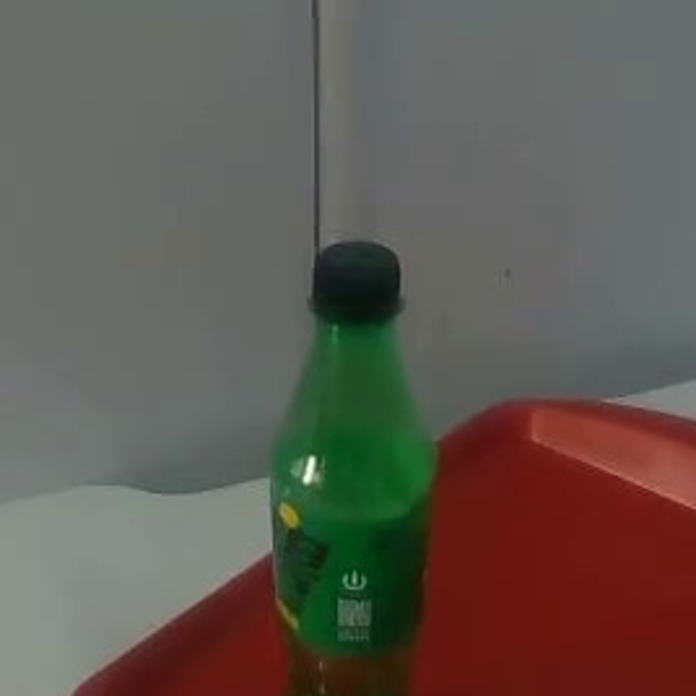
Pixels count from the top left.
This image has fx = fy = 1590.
Operator: In terms of distance to the camera, which is greater: the black cap at column 357, row 273 or the red tray at column 663, row 598?
Robot: The red tray.
Operator: What's the minimum gripper opening that fits around the black cap at column 357, row 273? In cm, please.
Robot: ~2.8 centimetres.
